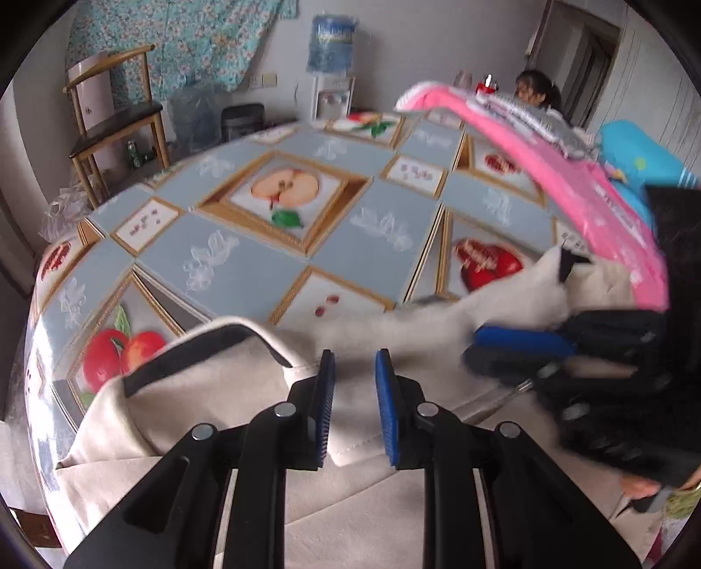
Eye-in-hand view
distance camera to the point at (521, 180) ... 282 millimeters
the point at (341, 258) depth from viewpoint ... 186 millimeters
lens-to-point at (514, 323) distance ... 140 millimeters
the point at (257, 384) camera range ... 121 millimeters
